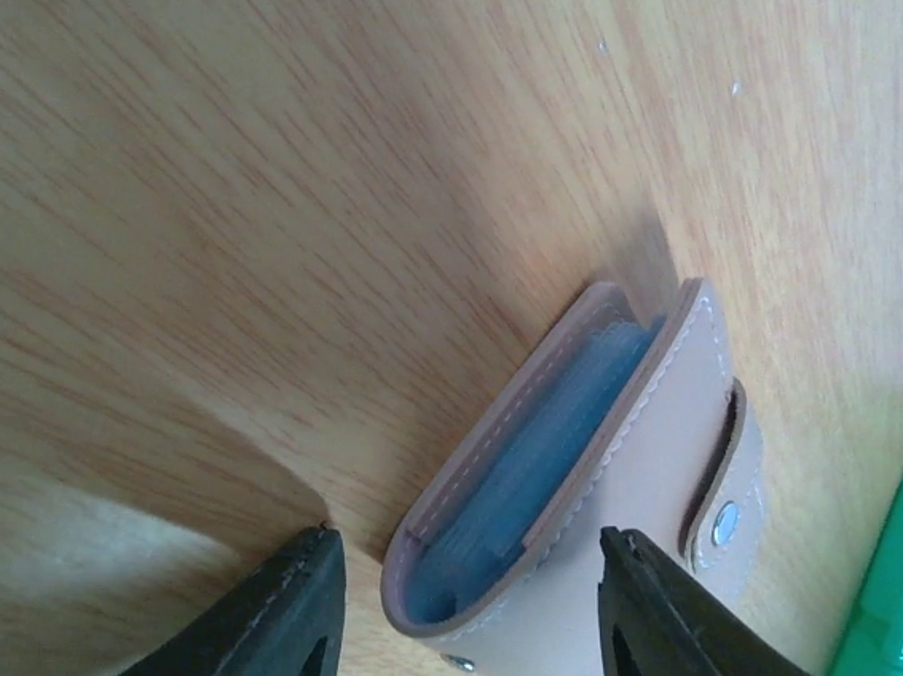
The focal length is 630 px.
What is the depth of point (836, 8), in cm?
14.3
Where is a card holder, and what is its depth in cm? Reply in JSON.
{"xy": [626, 428], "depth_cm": 10.1}
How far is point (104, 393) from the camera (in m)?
0.07
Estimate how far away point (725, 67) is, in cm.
12.2
